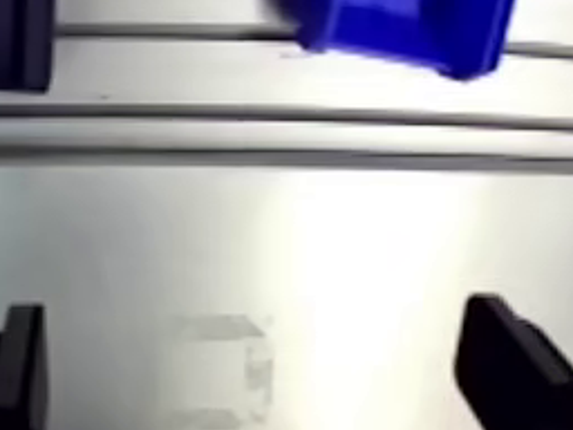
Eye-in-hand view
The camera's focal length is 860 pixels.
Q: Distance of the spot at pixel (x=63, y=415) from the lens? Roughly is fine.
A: Roughly 0.58 meters
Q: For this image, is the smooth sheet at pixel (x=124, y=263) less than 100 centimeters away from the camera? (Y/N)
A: Y
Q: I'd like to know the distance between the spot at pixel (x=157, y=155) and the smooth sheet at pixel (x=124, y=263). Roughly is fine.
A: Roughly 0.07 meters
